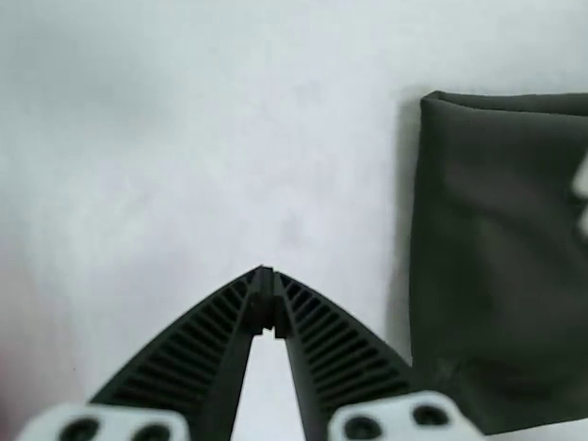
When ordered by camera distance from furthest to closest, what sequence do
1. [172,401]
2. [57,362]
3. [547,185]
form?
[57,362] > [547,185] > [172,401]

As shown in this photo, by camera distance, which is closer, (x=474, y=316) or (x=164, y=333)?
(x=164, y=333)

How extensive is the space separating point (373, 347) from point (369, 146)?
118 millimetres

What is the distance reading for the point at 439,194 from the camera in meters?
0.191

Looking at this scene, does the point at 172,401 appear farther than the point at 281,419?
No

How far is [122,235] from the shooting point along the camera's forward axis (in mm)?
206

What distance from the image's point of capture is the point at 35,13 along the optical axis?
0.174m

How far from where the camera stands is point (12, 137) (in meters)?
0.190

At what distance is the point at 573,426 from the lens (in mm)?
250

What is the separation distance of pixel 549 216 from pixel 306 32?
134mm

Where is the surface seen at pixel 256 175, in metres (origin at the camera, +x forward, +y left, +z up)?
(0.197, 0.017, 0.021)

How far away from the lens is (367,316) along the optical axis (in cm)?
22.2

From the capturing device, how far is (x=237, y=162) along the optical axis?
19.5 centimetres

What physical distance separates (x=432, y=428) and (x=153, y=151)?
16.2 centimetres

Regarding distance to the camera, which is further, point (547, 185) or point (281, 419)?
point (281, 419)

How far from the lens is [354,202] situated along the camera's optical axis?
0.663 feet

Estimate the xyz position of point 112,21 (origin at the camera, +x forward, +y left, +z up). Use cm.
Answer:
(17.6, 7.4, 8.2)

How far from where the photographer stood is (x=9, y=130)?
189 millimetres

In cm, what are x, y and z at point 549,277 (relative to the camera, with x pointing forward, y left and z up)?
(19.7, -11.8, -2.6)

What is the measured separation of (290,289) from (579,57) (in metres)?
0.165

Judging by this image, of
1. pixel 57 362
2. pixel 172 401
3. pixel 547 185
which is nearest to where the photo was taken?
pixel 172 401

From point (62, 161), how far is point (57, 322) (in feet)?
0.282

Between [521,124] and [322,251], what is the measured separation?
0.103 meters
